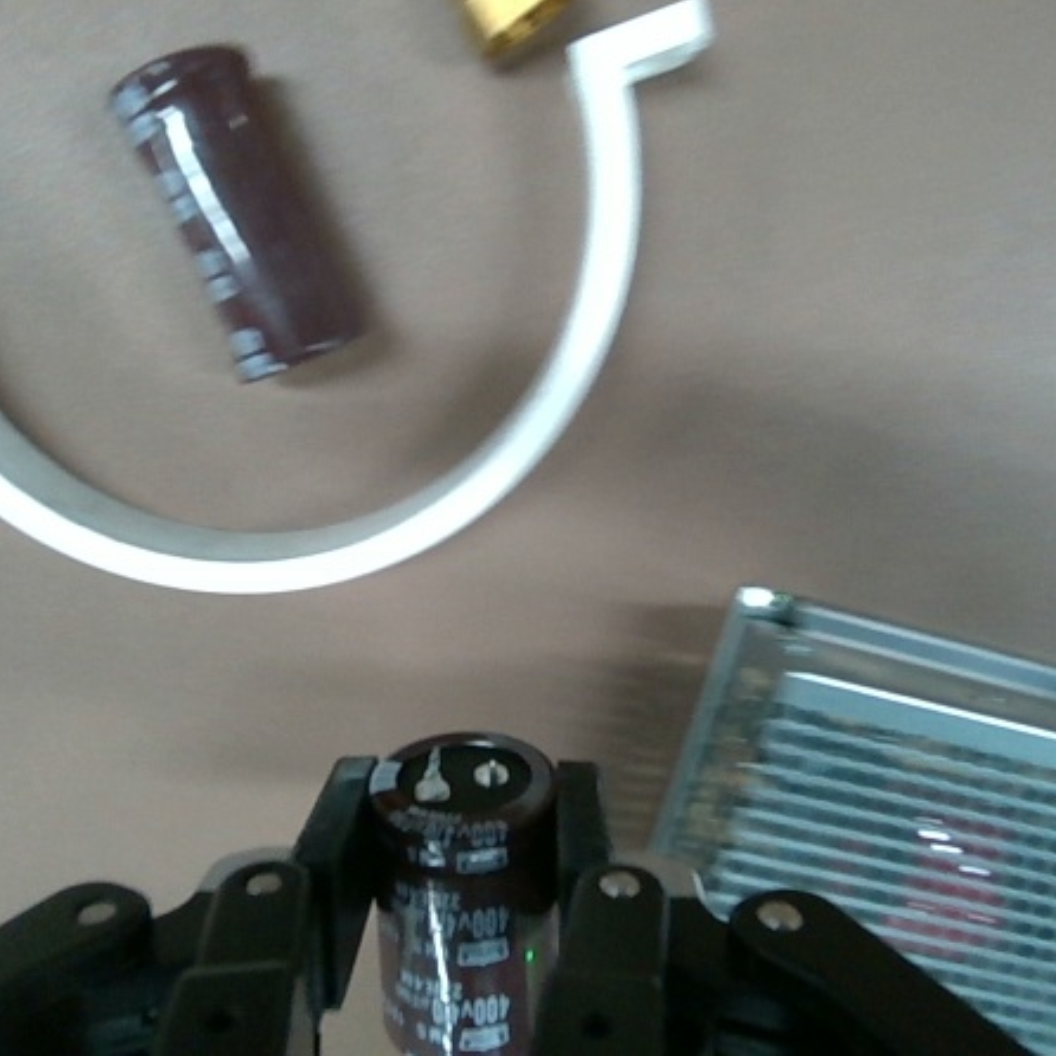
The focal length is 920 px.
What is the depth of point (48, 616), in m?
0.219
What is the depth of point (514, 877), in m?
0.133
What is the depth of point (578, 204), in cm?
20.4
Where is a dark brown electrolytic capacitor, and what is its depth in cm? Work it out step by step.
Location: (207, 133)
Opposite edges: (169, 56), (313, 357)
Size in the image = √((313 - 169)² + (357 - 56)²) = 334 px
True size ≈ 6.2 cm
Depth = focal length · true size / size in the image = 920 · 6.2 / 334 = 17.1 cm
